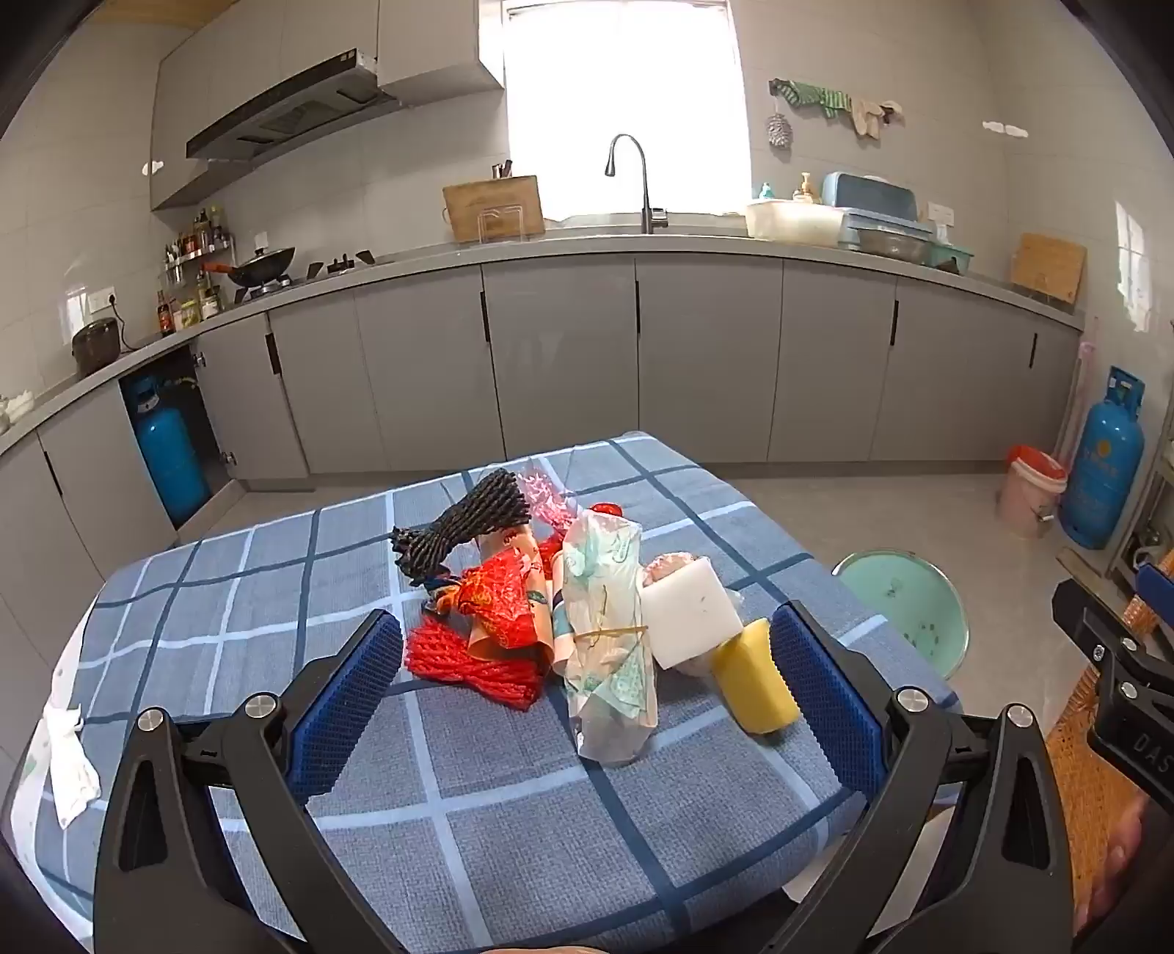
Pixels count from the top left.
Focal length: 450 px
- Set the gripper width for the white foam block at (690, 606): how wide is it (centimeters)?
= 5.5
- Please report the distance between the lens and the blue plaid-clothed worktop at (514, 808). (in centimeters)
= 22.3
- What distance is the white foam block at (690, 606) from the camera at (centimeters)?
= 26.0
